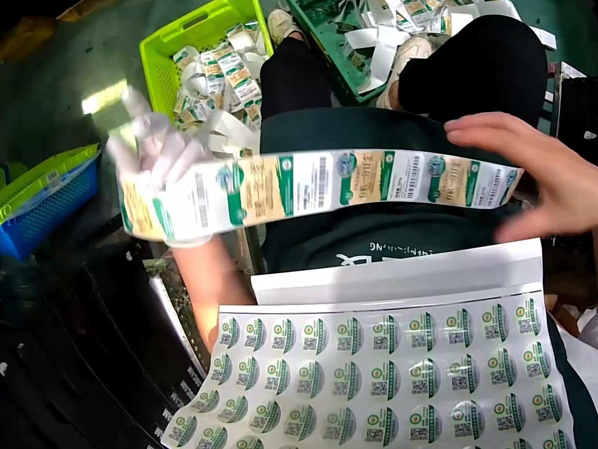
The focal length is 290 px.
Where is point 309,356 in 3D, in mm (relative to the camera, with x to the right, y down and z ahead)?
(4, 76, 155)

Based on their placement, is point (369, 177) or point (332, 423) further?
point (369, 177)

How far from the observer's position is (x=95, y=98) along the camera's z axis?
934mm

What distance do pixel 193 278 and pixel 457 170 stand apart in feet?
1.100

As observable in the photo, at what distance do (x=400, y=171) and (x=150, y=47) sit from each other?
87.7cm

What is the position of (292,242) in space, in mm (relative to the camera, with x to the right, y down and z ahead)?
(-9, 25, 399)

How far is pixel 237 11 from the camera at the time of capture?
0.694 meters

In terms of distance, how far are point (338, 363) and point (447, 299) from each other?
7.1 cm

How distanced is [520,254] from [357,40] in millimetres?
835

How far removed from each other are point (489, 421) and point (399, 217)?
0.275 meters

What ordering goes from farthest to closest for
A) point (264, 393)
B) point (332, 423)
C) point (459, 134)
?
point (459, 134), point (264, 393), point (332, 423)

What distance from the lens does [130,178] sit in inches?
8.37

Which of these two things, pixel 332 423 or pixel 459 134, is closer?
pixel 332 423

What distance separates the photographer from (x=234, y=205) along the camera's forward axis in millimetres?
255

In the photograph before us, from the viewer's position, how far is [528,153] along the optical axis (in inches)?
5.88

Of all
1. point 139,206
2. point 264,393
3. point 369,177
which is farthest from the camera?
point 369,177

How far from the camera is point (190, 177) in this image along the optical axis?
0.228m

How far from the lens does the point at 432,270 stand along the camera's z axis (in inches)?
6.33

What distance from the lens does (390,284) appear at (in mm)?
175

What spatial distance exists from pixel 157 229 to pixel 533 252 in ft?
0.944

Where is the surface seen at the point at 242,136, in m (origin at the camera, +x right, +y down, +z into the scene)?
(-0.170, -0.255, 0.809)

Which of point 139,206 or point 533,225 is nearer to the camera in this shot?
point 533,225

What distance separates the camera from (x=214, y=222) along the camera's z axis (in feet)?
0.825
